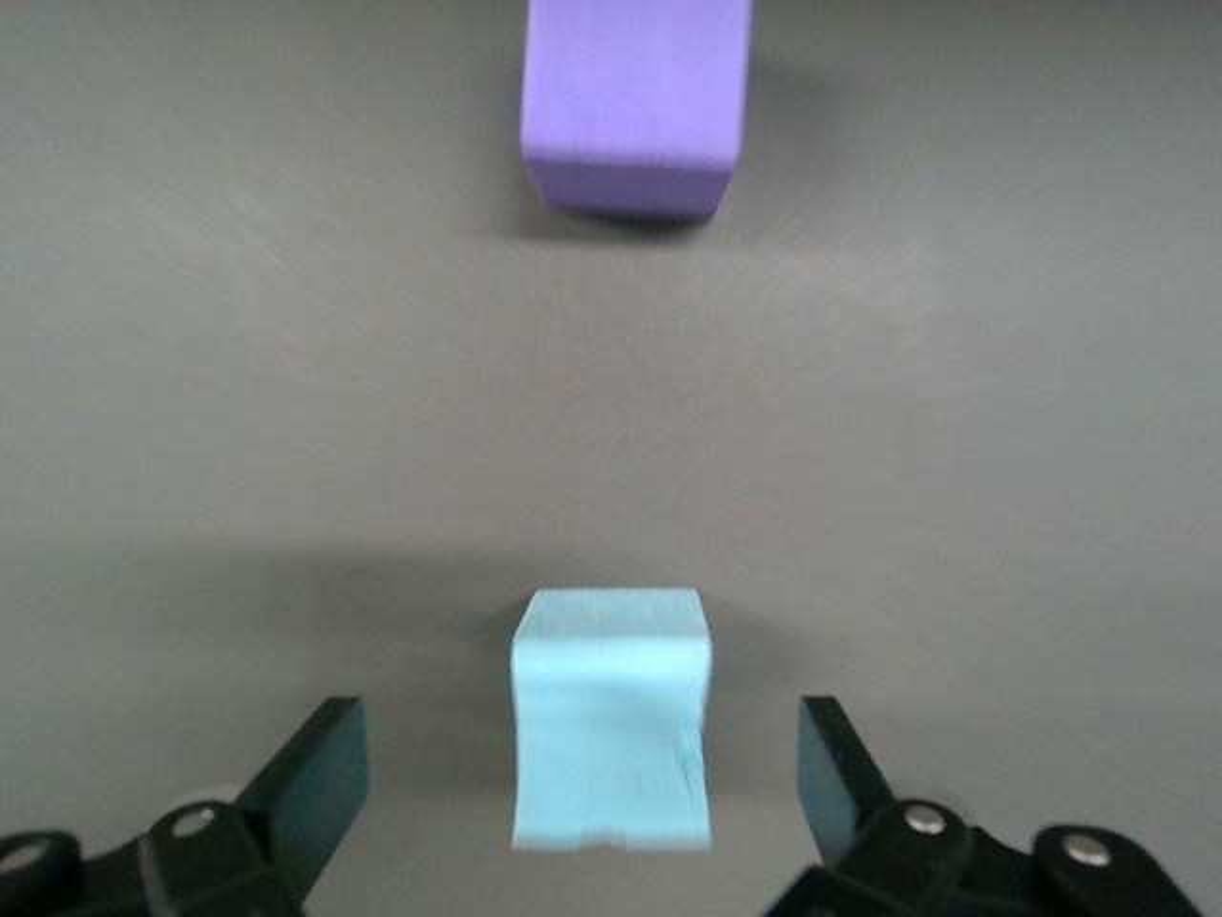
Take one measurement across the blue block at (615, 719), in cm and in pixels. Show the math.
True size ~ 4.9 cm
Edge pixels: (514, 719), (703, 719)
Apparent size = 703 - 514 = 189 px
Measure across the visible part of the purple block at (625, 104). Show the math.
True size ~ 6.3 cm
Edge pixels: (523, 98), (744, 113)
Apparent size = sqrt((744 - 523)**2 + (113 - 98)**2) = 222 px
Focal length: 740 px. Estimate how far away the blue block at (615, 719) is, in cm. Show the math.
Distance = focal length * true size / apparent size = 740 * 4.9 / 189 = 19.2 cm
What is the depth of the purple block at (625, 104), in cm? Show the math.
Distance = focal length * true size / apparent size = 740 * 6.3 / 222 = 21.0 cm
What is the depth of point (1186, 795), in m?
0.280
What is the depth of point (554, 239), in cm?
26.8
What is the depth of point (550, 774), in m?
0.193
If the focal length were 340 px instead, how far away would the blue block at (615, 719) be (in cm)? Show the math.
Distance = focal length * true size / apparent size = 340 * 4.9 / 189 = 8.8 cm
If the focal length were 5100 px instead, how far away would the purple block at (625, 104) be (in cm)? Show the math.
Distance = focal length * true size / apparent size = 5100 * 6.3 / 222 = 144.7 cm
